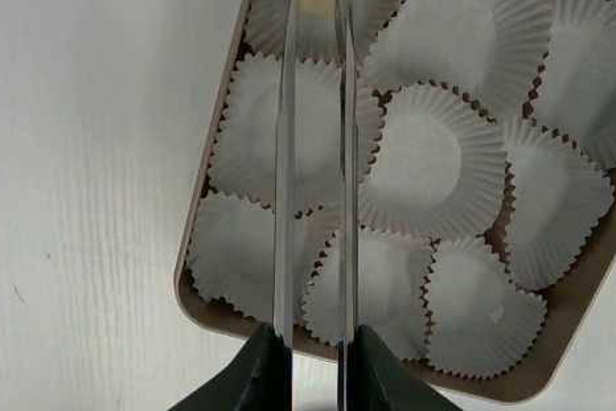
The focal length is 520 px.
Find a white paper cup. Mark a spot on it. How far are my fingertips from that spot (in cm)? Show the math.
Where the fingertips would meet: pixel (314, 340), depth ≈ 14.9 cm
White paper cup: pixel (471, 25), depth ≈ 22.8 cm
Ahead = object depth - fingertip depth = 22.8 - 14.9 = 7.9 cm
Right of the fingertips ≈ 6.7 cm
Down from the fingertips ≈ -12.9 cm
Distance = sqrt(ahead^2 + right^2 + down^2) = sqrt(7.9^2 + 6.7^2 + (-12.9)^2) = 16.5 cm
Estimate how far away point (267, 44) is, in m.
0.218
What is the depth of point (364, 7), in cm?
21.8
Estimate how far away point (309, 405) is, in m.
0.311
